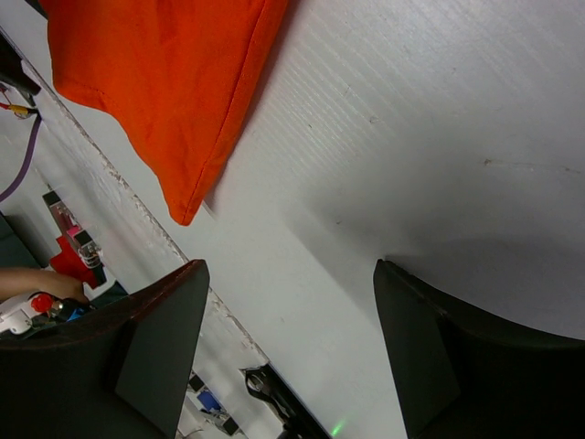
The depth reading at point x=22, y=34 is 33.3 centimetres.
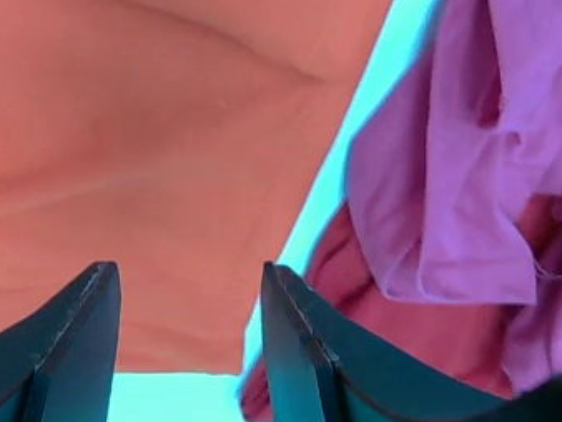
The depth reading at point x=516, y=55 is 25.8 centimetres.
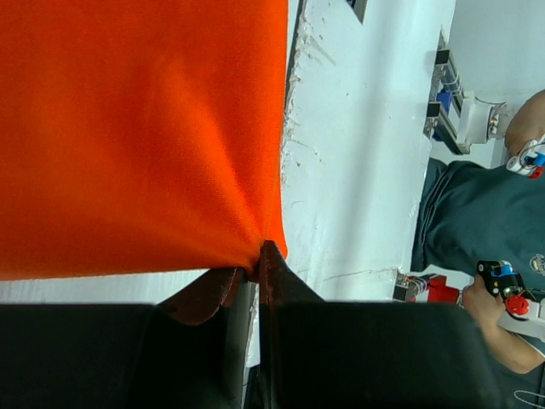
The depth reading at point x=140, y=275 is 22.1 centimetres.
